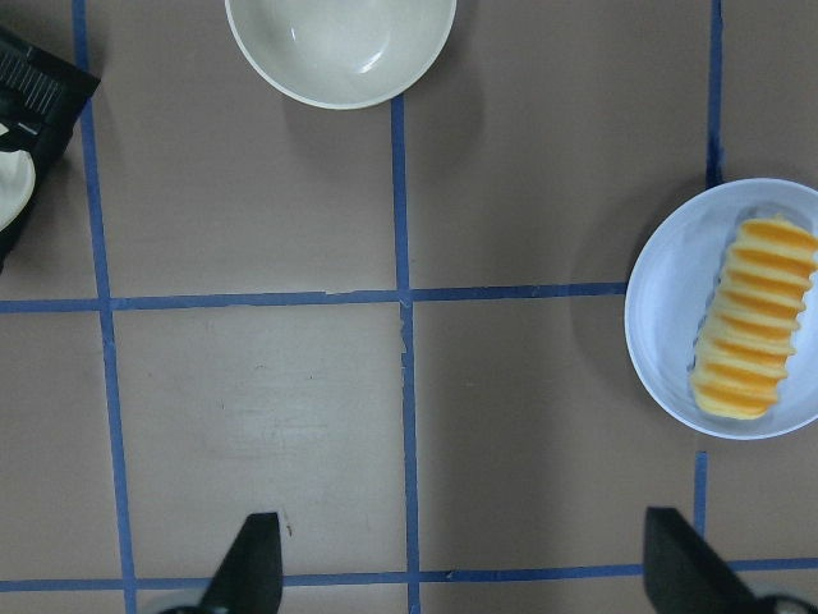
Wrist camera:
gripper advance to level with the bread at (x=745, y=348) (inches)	11
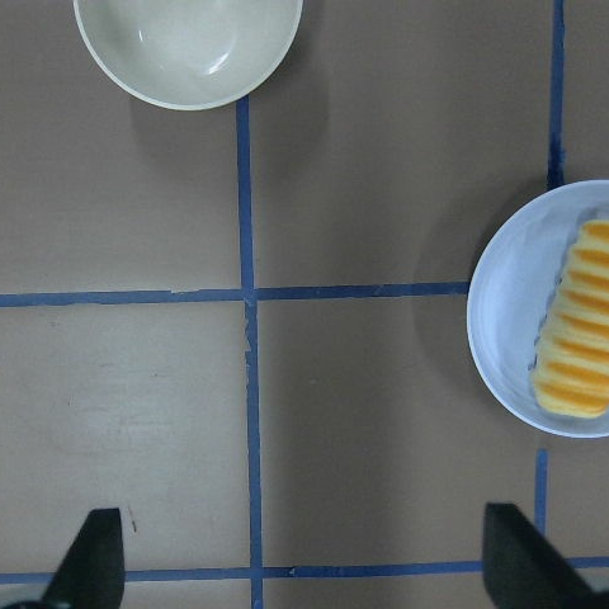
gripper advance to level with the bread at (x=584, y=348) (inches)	11
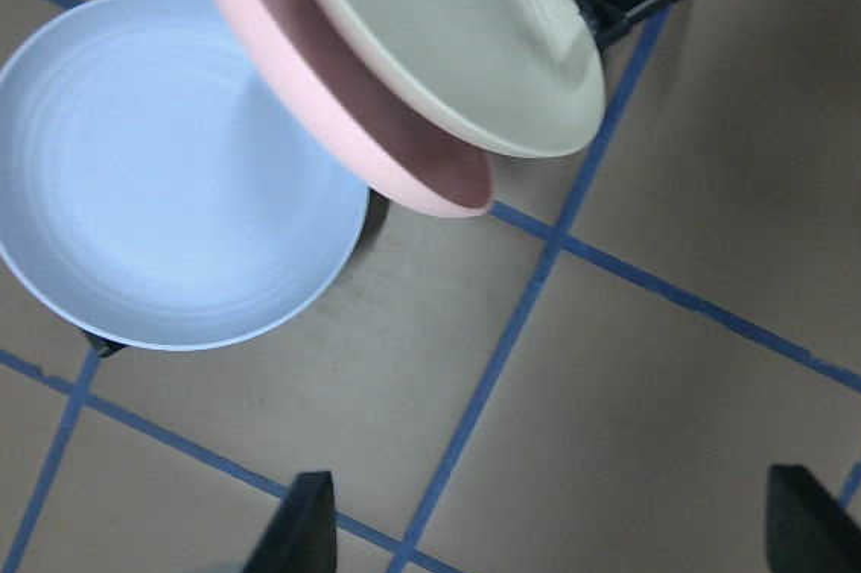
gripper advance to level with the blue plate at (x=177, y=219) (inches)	11
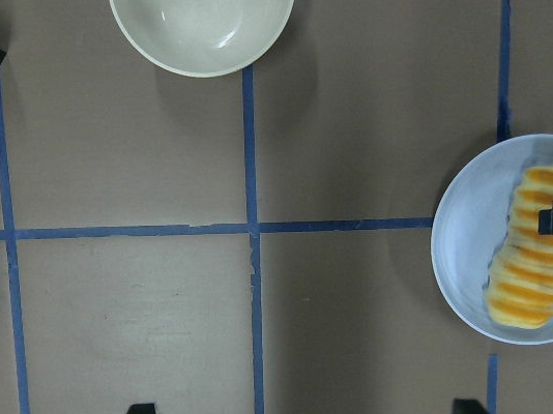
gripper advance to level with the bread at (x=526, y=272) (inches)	11
